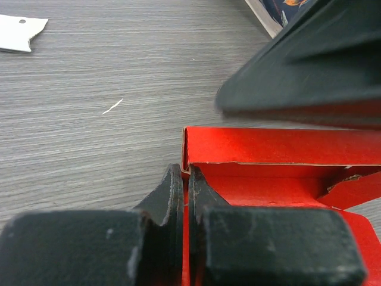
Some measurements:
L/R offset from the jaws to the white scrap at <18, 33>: Left by 181 millimetres.
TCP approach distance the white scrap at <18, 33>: 171 millimetres.
